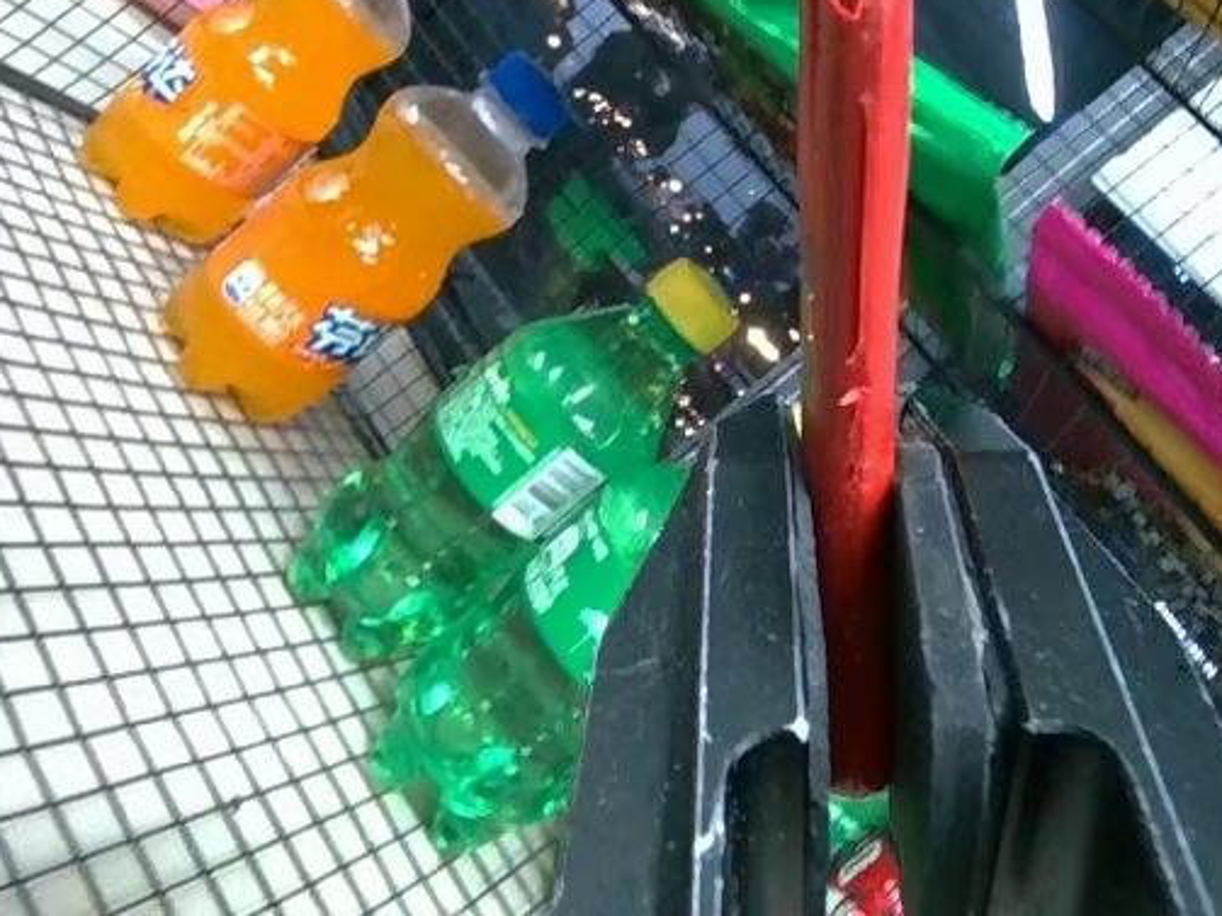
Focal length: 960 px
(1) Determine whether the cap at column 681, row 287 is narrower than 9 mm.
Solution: No.
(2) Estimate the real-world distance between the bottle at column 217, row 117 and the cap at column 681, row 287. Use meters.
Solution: ~0.197 m
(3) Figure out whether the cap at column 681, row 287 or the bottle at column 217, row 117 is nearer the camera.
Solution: That's the cap.
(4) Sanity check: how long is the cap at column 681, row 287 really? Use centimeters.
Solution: It's about 3.0 cm long.
